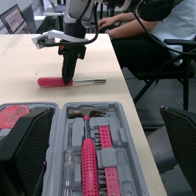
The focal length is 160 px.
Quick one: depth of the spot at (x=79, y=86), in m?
0.401 m
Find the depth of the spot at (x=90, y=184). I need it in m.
0.206 m
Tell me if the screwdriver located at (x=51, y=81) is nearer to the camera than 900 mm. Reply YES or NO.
YES
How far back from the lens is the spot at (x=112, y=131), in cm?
27.8 cm
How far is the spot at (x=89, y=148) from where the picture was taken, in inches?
9.6 in
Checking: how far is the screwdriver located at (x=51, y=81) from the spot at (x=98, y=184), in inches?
10.3 in
